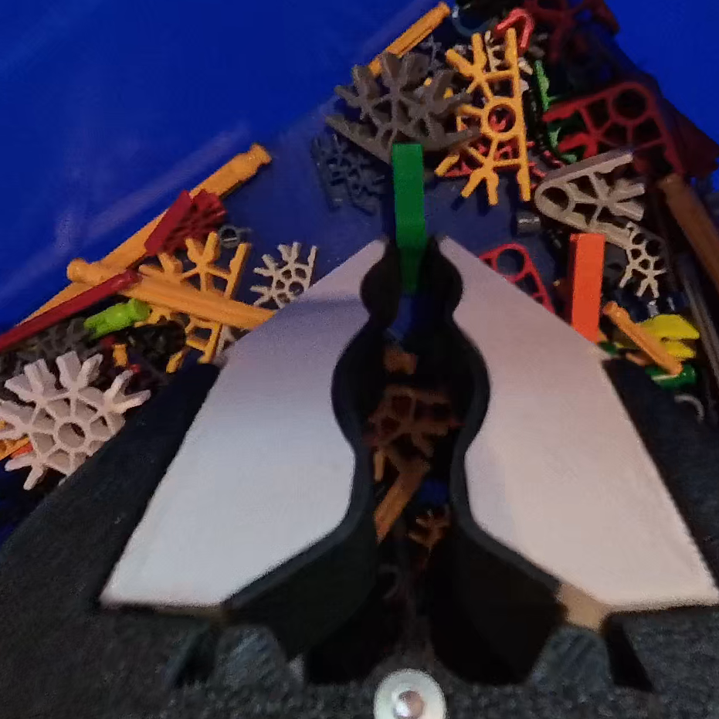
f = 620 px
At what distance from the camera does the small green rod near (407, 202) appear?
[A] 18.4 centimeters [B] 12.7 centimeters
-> [B]
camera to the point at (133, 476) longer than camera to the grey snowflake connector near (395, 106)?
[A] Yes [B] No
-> [B]
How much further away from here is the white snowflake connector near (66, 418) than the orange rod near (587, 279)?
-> 2.2 centimeters
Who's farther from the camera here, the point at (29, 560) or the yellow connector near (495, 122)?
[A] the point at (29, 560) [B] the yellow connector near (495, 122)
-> [B]
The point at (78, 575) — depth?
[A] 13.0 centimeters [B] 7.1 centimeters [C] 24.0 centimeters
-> [B]
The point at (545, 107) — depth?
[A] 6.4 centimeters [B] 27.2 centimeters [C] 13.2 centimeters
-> [C]
